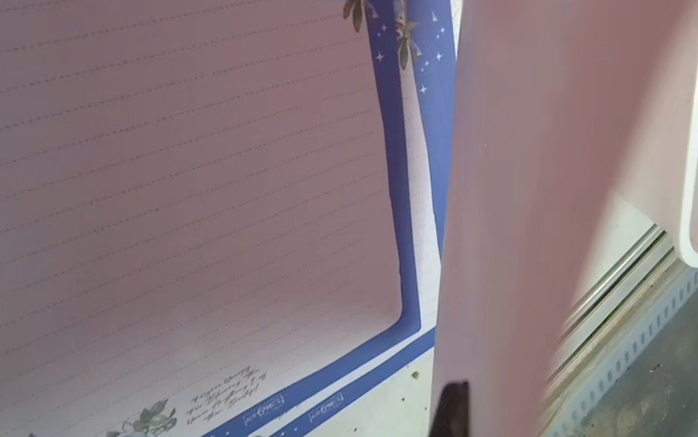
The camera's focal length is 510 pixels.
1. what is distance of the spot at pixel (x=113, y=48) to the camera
Looks like 15.8cm.
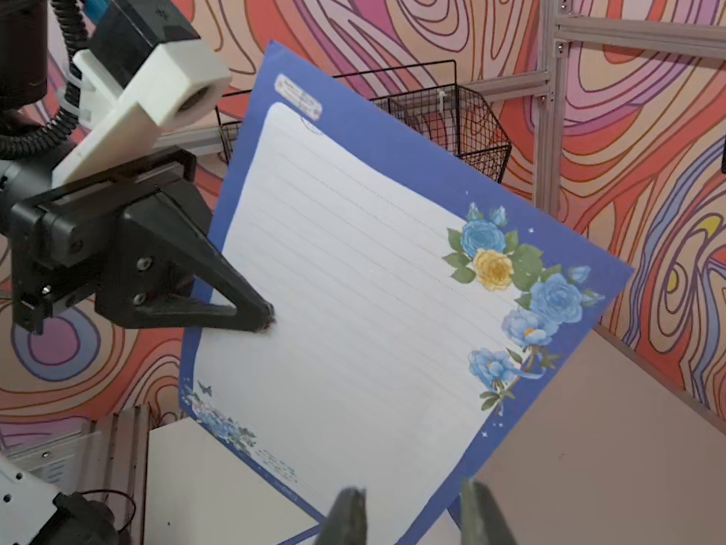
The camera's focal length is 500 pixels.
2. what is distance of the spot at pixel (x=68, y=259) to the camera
Looks like 23.7cm.
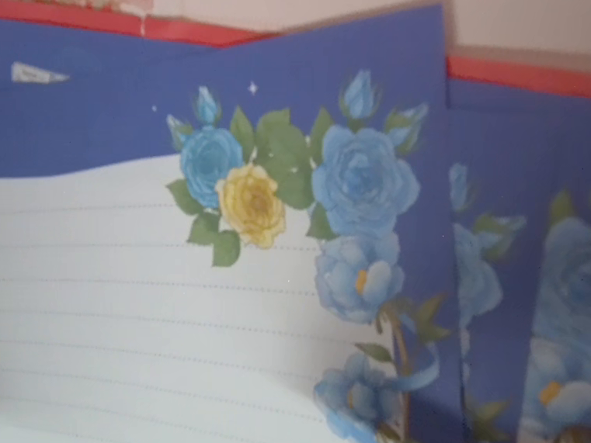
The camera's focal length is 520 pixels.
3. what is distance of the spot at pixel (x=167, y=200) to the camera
Looks like 11.9cm.
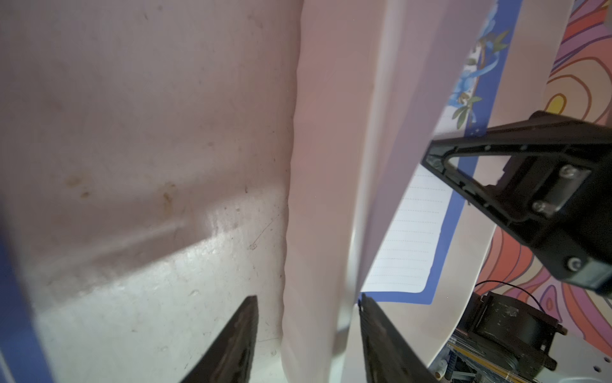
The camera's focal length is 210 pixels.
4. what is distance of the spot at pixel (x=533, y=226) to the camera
Looks like 13.4cm.
